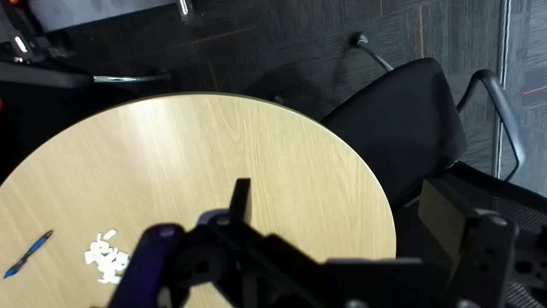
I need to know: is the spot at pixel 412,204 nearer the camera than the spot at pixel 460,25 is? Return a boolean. True
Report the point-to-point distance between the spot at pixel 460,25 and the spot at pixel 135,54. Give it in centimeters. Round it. 164 centimetres.
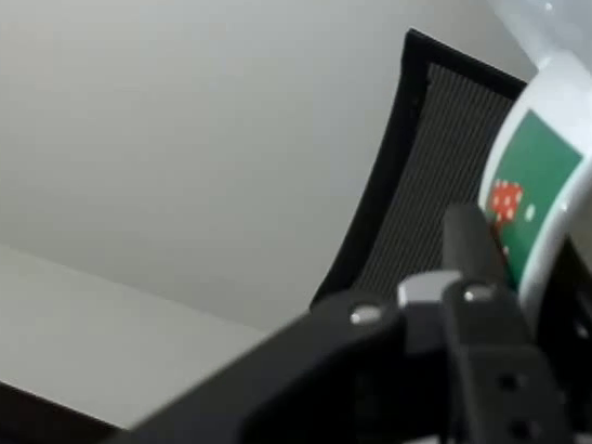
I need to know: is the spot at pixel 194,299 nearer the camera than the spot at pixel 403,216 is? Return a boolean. False
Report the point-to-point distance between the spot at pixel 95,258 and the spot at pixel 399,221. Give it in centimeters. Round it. 94 centimetres.
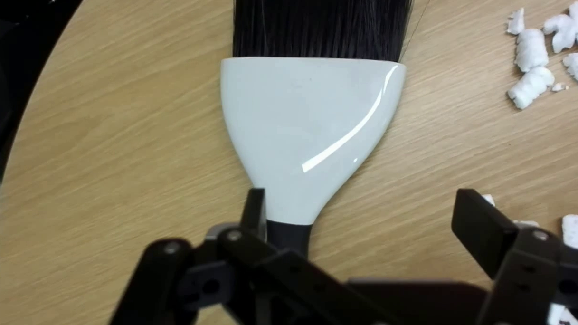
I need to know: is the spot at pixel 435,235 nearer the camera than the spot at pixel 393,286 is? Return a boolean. False
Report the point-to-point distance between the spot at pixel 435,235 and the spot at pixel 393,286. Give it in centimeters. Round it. 18 centimetres.
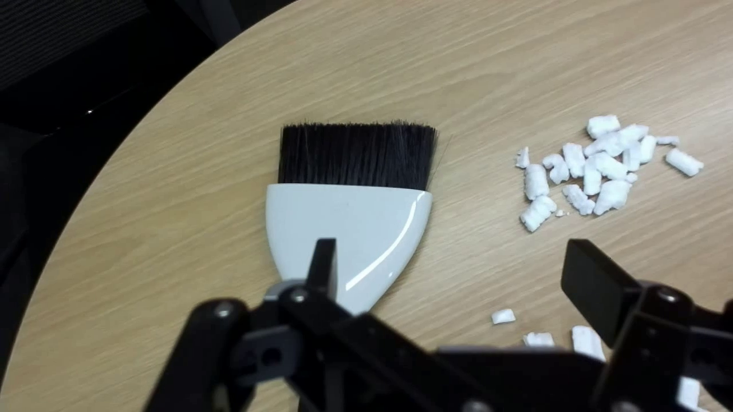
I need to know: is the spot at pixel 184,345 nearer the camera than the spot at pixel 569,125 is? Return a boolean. True
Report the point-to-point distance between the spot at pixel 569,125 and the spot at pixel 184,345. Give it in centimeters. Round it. 35 centimetres.
